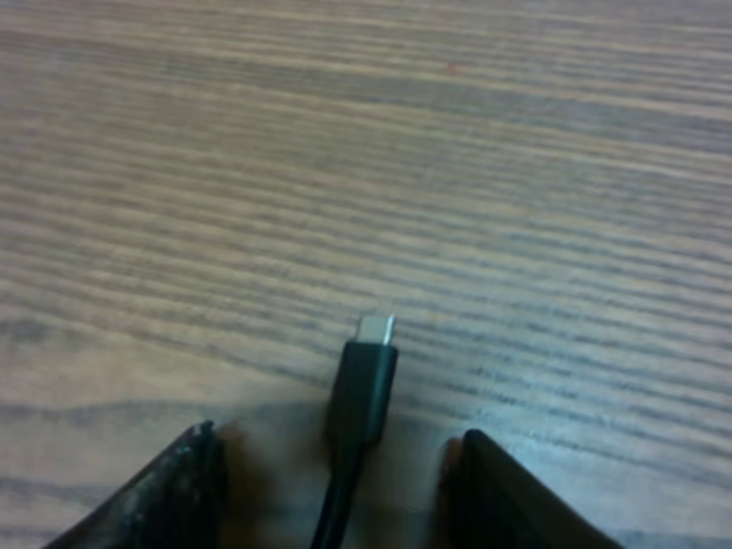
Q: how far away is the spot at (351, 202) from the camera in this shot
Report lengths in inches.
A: It's 5.1 inches away.
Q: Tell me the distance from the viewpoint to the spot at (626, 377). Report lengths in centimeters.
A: It's roughly 10.8 centimeters from the lens.
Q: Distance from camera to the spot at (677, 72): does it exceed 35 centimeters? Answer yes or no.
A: no
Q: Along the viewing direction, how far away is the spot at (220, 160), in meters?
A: About 0.136 meters from the camera.
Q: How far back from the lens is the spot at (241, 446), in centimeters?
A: About 10.5 centimeters from the camera.
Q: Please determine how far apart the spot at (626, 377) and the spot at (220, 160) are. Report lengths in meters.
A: I get 0.114 meters.
